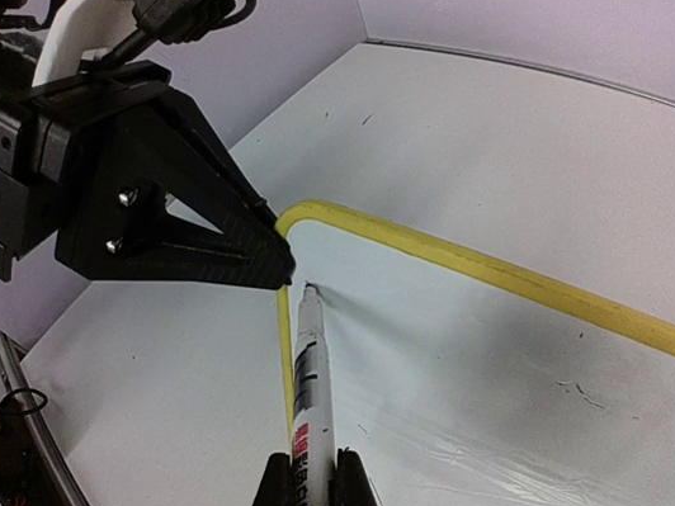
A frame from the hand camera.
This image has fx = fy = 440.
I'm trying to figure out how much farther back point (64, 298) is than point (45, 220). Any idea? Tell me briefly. Approximately 14.5 inches.
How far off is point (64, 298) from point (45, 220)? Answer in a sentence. I'd say 18.0 inches.
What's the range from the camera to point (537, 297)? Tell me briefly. 4.1 inches.
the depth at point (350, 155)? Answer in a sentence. I'd estimate 19.6 inches.
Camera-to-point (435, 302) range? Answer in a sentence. It's 5.0 inches away.
